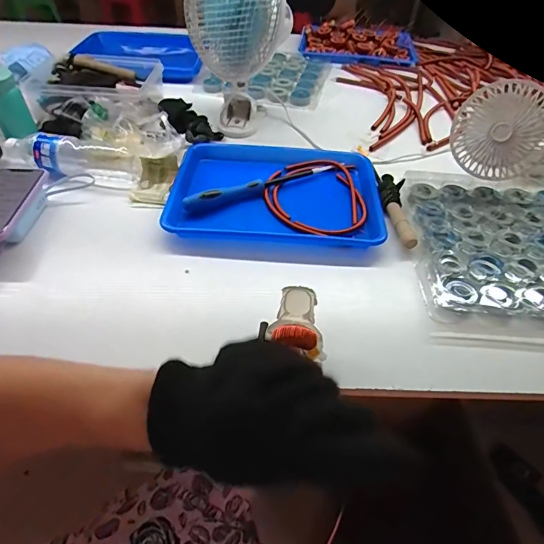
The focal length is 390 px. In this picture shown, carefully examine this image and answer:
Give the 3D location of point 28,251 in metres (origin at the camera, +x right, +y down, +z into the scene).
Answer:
(-0.353, -0.030, 0.562)

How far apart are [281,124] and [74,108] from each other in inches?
16.06

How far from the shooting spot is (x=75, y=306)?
1.704 ft

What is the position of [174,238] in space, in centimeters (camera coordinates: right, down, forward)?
(-14.4, -5.0, 57.6)

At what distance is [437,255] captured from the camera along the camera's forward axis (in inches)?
21.51

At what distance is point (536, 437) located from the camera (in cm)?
104.8

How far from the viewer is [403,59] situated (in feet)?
3.685

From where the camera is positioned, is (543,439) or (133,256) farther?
(543,439)

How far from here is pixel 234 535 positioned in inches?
19.07

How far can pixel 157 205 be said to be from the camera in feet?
2.061

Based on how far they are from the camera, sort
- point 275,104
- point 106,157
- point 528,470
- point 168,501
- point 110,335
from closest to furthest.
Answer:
point 168,501 < point 110,335 < point 106,157 < point 275,104 < point 528,470

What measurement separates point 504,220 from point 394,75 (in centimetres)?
63.0

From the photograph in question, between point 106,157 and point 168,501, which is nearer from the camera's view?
point 168,501

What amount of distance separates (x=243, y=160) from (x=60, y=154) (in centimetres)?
31.7

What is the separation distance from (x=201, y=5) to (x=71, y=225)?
446mm

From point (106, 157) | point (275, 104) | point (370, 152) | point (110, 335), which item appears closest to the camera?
point (110, 335)

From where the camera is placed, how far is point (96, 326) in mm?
511

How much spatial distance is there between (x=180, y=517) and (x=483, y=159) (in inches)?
27.04

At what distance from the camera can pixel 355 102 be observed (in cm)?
92.3

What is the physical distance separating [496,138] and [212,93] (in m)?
0.651

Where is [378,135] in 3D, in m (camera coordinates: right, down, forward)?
(0.224, -0.288, 0.821)

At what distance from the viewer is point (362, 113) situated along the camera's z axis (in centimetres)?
88.5

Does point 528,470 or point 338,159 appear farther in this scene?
point 528,470
